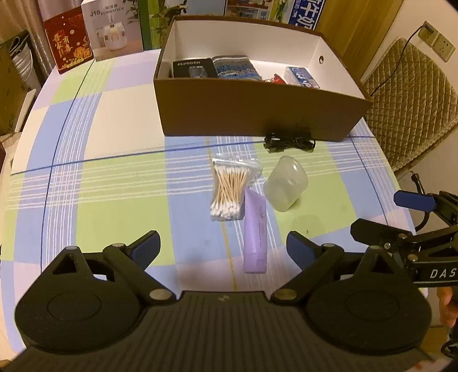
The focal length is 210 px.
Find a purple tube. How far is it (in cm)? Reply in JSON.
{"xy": [255, 237], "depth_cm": 25.5}
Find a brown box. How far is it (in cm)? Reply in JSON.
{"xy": [193, 106], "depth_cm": 28.3}
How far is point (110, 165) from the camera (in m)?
0.308
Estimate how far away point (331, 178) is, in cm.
33.9
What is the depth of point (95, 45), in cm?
37.8
